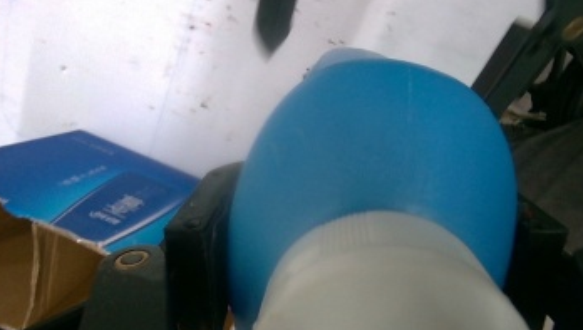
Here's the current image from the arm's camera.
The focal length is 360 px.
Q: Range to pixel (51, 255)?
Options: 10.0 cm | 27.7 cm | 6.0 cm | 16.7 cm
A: 27.7 cm
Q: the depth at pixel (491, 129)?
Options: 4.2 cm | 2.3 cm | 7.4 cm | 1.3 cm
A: 7.4 cm
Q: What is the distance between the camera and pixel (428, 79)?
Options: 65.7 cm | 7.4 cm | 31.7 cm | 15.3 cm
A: 7.4 cm
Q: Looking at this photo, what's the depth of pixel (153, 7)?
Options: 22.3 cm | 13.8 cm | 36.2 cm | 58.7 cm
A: 36.2 cm
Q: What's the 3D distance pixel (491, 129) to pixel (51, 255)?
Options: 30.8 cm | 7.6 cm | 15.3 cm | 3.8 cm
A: 30.8 cm
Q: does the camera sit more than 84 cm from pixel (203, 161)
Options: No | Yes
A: No
